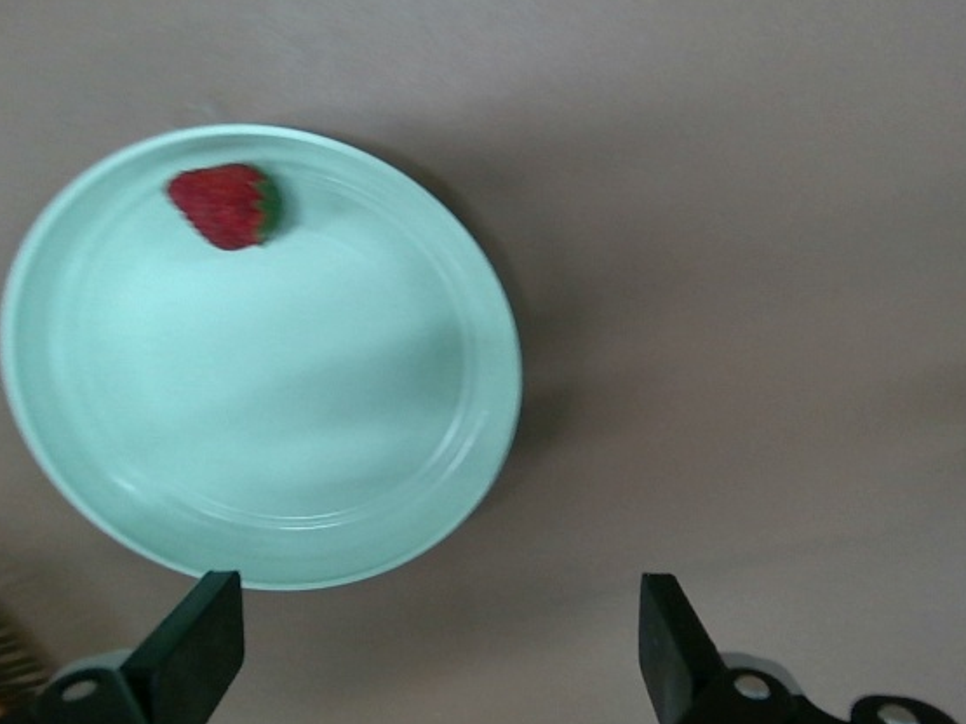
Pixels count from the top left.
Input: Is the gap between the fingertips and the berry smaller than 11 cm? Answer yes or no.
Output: no
